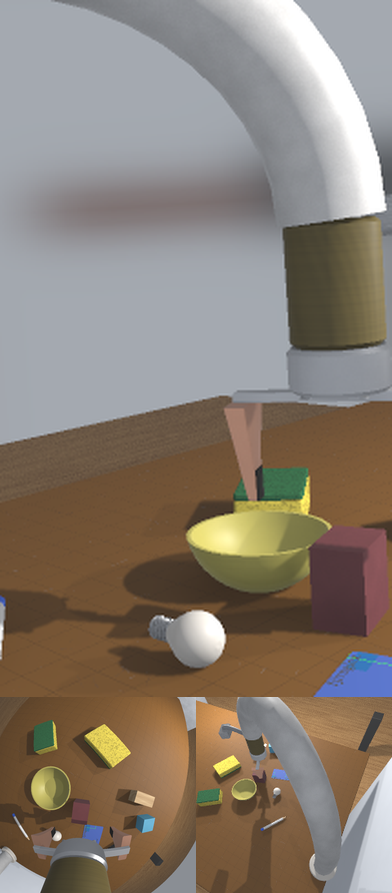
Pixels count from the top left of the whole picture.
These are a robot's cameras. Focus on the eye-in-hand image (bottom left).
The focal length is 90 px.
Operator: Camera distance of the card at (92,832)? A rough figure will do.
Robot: 25 cm
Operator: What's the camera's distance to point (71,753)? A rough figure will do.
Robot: 22 cm
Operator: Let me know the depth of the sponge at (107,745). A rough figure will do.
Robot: 20 cm
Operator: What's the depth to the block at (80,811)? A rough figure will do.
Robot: 19 cm
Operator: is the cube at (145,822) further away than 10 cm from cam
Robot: Yes
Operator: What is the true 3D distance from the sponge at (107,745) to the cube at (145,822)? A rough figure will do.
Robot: 22 cm
